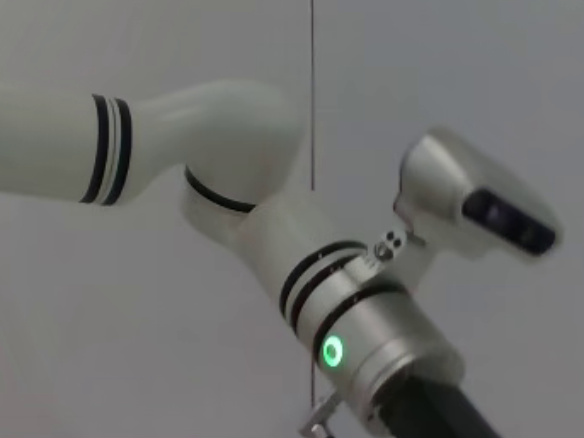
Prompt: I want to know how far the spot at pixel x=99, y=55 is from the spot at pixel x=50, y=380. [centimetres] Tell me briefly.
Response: ~23.6 cm

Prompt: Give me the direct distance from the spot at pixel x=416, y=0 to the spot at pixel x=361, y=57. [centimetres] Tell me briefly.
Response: Approximately 5.8 cm.

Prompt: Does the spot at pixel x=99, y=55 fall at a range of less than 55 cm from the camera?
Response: no

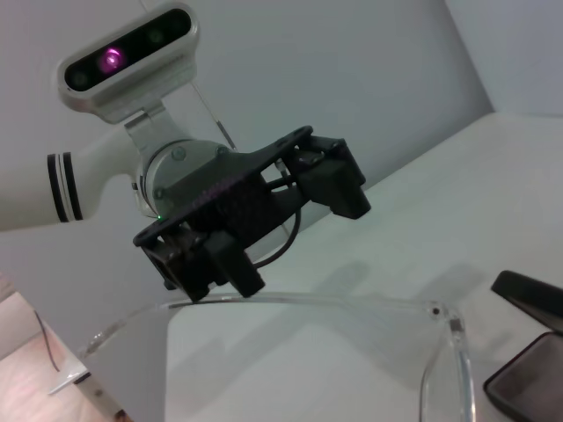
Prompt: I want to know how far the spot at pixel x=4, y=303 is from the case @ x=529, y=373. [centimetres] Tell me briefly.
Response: ~135.8 cm

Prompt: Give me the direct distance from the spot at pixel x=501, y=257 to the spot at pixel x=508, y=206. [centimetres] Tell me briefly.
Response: Approximately 8.8 cm.

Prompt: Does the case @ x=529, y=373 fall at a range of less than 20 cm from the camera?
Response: no

